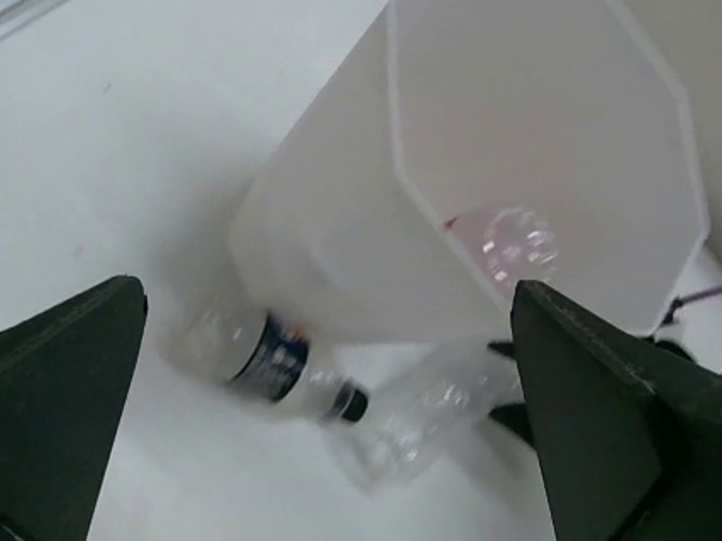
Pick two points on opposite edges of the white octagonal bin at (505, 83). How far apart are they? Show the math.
Real span ~ 21.1 cm
Edges: (335, 71), (666, 308)
Apparent span = sqrt((666 - 335)**2 + (308 - 71)**2) = 407 px
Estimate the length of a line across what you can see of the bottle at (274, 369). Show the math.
Real span ~ 5.7 cm
Edges: (257, 400), (296, 331)
Apparent span = sqrt((296 - 257)**2 + (400 - 331)**2) = 79 px
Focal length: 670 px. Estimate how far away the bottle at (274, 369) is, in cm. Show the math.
Distance from the camera = focal length * real span / apparent span = 670 * 5.7 / 79 = 48.3 cm
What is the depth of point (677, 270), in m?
0.357
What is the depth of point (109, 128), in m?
0.516
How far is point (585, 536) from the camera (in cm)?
10.3
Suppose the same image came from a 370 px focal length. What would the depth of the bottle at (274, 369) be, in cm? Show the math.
Distance from the camera = focal length * real span / apparent span = 370 * 5.7 / 79 = 26.7 cm
